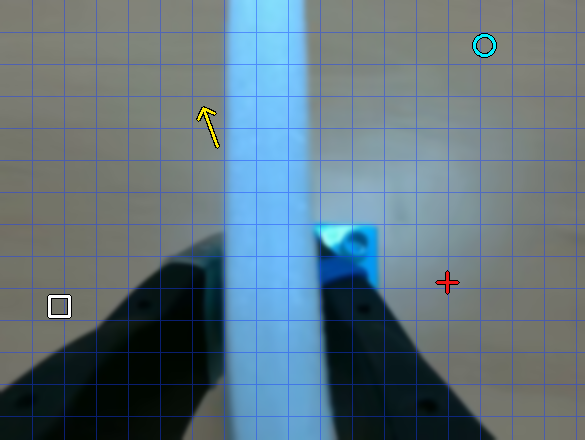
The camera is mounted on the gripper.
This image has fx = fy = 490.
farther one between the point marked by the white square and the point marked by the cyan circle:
The point marked by the cyan circle.
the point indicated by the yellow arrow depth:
24.2cm.
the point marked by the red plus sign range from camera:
21.6cm.
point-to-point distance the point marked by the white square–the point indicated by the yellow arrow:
11.2cm.
